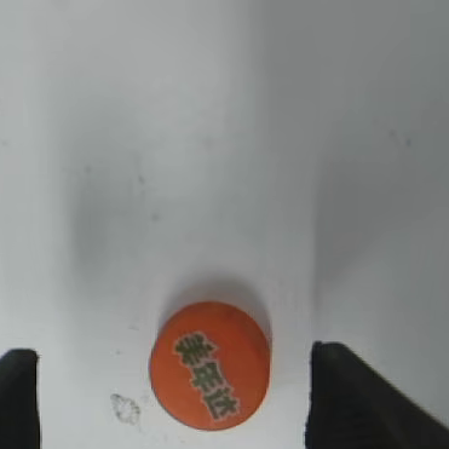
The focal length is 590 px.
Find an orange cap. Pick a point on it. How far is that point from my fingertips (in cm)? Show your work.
Where the fingertips would meet: pixel (174, 393), depth ≈ 12.1 cm
Orange cap: pixel (211, 350), depth ≈ 13.6 cm
Forward = object depth - fingertip depth = 13.6 - 12.1 = 1.5 cm
Right of the fingertips ≈ 0.8 cm
Down from the fingertips ≈ -0.7 cm
Straight-line distance = √(forward² + right² + down²) = √(1.5² + 0.8² + (-0.7)²) = 1.8 cm
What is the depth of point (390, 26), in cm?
12.4
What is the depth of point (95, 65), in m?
0.136
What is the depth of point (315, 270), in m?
0.140
